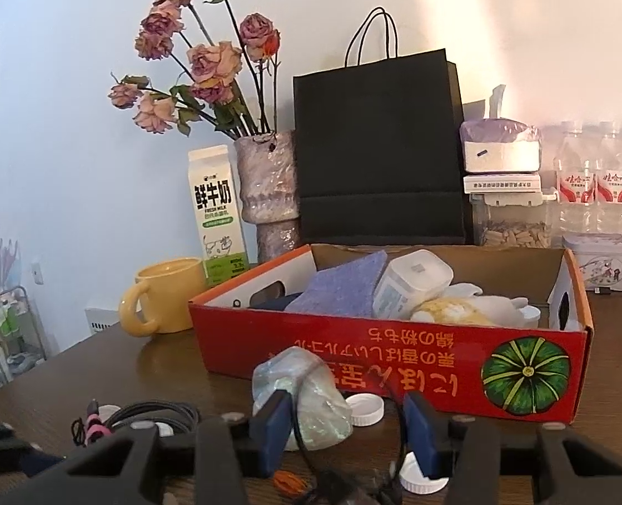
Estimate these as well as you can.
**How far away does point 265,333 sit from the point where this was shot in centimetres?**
32.6

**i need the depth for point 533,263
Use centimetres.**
41.2

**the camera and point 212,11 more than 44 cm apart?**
yes

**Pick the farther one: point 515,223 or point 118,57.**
point 118,57

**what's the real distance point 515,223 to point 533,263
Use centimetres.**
10.6

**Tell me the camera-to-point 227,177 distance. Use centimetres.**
66.8

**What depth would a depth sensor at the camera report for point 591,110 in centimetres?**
50.4

